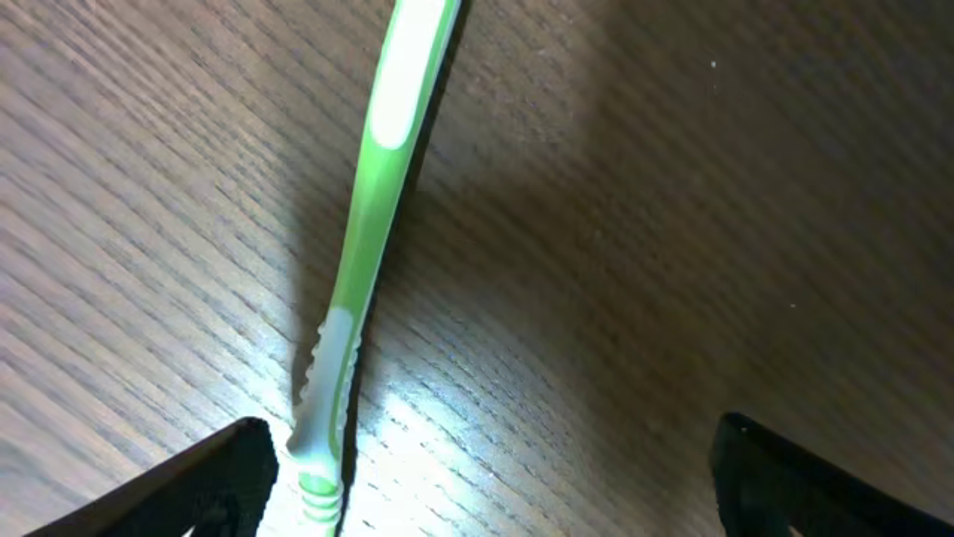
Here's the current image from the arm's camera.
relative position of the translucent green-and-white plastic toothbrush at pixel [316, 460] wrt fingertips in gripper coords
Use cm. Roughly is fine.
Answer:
3 left; 1 down; 0 forward
